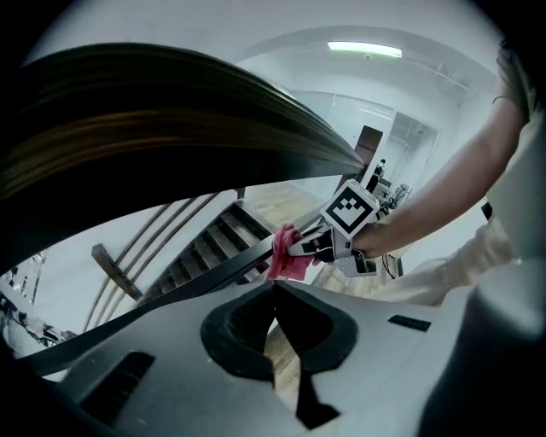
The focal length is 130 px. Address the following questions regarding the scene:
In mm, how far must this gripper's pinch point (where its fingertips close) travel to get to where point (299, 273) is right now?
177

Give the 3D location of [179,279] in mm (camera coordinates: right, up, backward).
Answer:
(-1386, -898, -1511)

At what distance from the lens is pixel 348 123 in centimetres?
224.4

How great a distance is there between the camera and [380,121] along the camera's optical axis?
1.844 m

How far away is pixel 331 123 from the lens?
2455 millimetres

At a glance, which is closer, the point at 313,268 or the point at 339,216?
the point at 339,216

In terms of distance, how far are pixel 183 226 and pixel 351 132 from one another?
3.639m

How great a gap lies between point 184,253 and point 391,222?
2263mm

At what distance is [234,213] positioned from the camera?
6.520ft

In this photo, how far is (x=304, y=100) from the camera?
2554 mm

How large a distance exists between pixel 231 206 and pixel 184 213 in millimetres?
710

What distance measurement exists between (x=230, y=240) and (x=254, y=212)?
52.9 cm

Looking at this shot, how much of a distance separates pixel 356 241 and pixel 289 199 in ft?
8.362

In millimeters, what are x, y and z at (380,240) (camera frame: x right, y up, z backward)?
(172, -37, -177)

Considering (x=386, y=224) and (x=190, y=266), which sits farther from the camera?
(x=190, y=266)

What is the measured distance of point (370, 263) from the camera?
203 mm

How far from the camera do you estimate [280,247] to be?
11.01 inches

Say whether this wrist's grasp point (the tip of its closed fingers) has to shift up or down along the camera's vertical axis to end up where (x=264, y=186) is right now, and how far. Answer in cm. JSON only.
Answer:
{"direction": "up", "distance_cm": 75.3}

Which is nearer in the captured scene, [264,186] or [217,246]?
[217,246]

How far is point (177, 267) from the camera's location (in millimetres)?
1633

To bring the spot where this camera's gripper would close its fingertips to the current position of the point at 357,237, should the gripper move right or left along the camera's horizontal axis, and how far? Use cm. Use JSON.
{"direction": "right", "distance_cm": 12.7}

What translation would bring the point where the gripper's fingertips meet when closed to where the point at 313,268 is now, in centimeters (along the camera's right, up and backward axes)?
(38.2, -46.9, -113.5)

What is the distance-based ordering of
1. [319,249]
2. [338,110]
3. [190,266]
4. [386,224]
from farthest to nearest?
[338,110]
[190,266]
[319,249]
[386,224]

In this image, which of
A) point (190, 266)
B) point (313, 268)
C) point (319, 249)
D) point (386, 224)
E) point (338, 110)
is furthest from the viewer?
point (338, 110)

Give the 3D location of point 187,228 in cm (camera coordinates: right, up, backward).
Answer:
(-127.3, -15.5, -165.2)

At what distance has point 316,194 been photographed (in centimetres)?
329.3

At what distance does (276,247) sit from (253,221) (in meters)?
1.533
